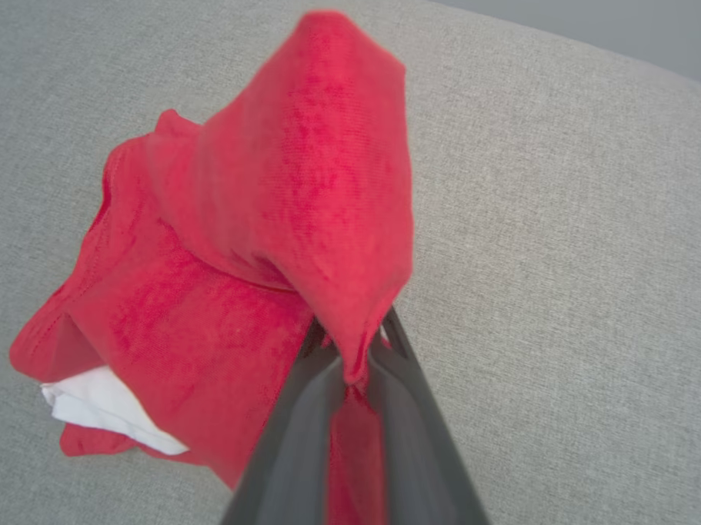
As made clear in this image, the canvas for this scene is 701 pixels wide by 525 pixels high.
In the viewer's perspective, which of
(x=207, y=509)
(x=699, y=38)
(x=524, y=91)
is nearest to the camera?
(x=207, y=509)

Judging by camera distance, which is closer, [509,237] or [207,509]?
[207,509]

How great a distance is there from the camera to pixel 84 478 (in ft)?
0.636

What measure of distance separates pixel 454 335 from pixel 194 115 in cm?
22.1

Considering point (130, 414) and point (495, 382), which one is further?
point (495, 382)

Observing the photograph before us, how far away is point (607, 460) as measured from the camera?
0.204 m

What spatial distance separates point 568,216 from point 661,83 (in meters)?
0.173

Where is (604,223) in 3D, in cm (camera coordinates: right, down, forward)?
(16.5, -2.5, 24.7)

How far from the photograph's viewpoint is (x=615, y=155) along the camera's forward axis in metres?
0.266

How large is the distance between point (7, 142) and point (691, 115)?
1.652ft

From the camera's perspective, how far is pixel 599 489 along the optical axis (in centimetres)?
19.9

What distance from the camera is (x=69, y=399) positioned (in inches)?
6.44

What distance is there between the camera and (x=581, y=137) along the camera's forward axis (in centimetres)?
26.9

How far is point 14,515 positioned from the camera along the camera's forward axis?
19.1 cm

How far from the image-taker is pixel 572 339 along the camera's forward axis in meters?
0.221

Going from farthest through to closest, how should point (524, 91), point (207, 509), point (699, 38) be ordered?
1. point (699, 38)
2. point (524, 91)
3. point (207, 509)

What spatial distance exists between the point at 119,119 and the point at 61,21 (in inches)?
4.72

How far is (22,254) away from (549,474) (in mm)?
329

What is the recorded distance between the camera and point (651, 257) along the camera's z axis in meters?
0.242

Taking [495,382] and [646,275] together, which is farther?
[646,275]

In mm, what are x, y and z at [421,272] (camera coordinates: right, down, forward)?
(42, 6, 227)

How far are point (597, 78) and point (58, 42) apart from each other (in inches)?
16.42

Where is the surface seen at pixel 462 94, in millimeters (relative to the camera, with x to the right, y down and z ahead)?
(81, -121, 274)
